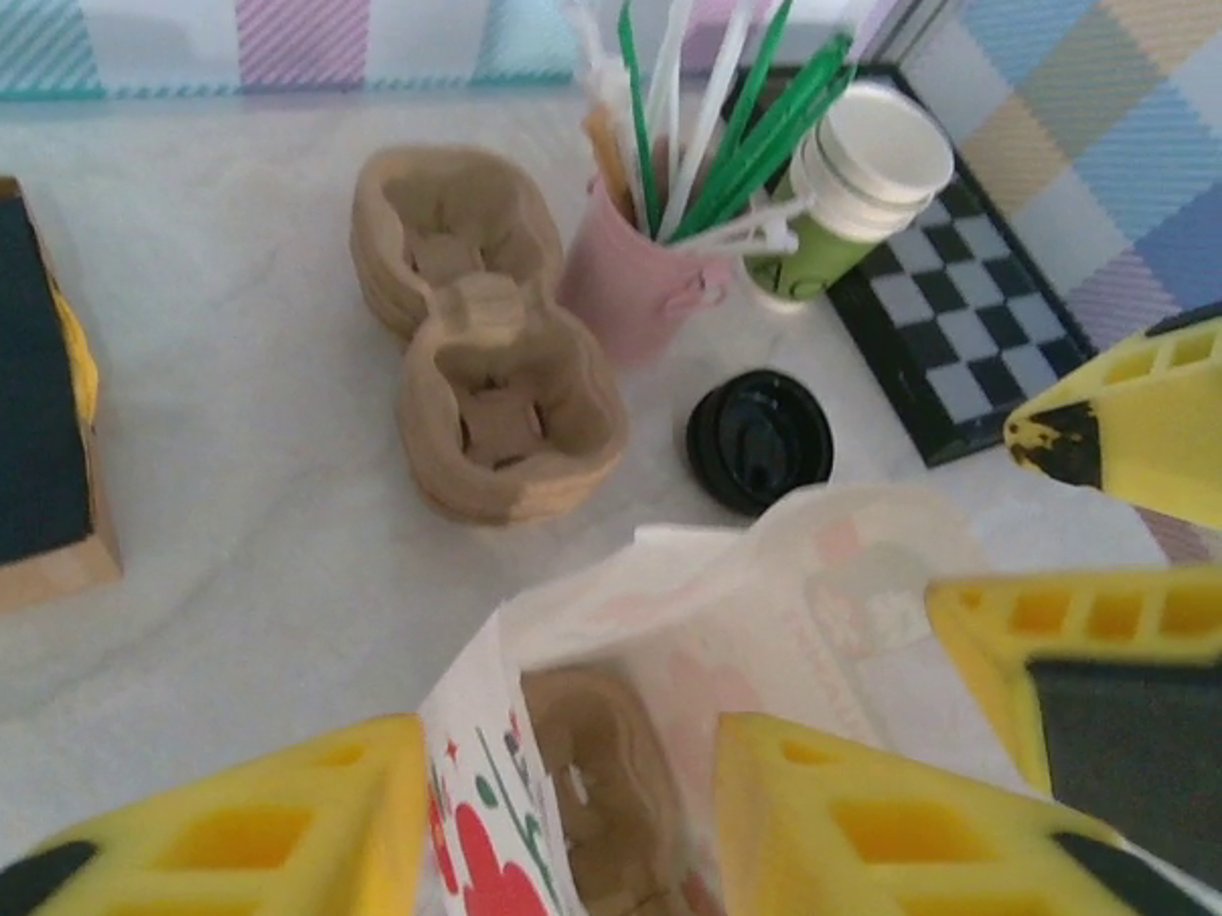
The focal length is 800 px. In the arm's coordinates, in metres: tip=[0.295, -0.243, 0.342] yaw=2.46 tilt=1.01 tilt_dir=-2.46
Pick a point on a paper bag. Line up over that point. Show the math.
Paper bag: pixel (791, 619)
Going straight down, the gripper lands at: (344, 869)
Error right in the picture ≈ 0.112 m
Error up in the picture ≈ 0.063 m
Picture right, in the arm's axes = (cos(yaw), sin(yaw)) = (cos(2.46), sin(2.46)) = (-0.777, 0.630)
Picture up, in the arm's axes = (-sin(yaw), cos(yaw)) = (-0.630, -0.777)
Move = error right · picture right + error up · picture up = 0.112 · (-0.777, 0.630) + 0.063 · (-0.630, -0.777) = (-0.127, 0.022) m
Goal = tip + move = (0.295, -0.243) + (-0.127, 0.022) = (0.168, -0.221) m
Distance to move = √((-0.127)² + 0.022²) = 0.129 m
Lined up before the move (within 0.02 m)? 0.129 ≥ 0.02, so no
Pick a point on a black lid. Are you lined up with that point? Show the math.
Black lid: pixel (760, 442)
Going straight down, the gripper lands at: (344, 869)
Error right in the picture ≈ 0.222 m
Error up in the picture ≈ 0.238 m
Picture right, in the arm's axes = (cos(yaw), sin(yaw)) = (cos(2.46), sin(2.46)) = (-0.777, 0.630)
Picture up, in the arm's axes = (-sin(yaw), cos(yaw)) = (-0.630, -0.777)
Move = error right · picture right + error up · picture up = 0.222 · (-0.777, 0.630) + 0.238 · (-0.630, -0.777) = (-0.322, -0.045) m
Goal = tip + move = (0.295, -0.243) + (-0.322, -0.045) = (-0.027, -0.288) m
Distance to move = √((-0.322)² + (-0.045)²) = 0.325 m
Lined up (within 0.02 m)? 0.325 ≥ 0.02, so no
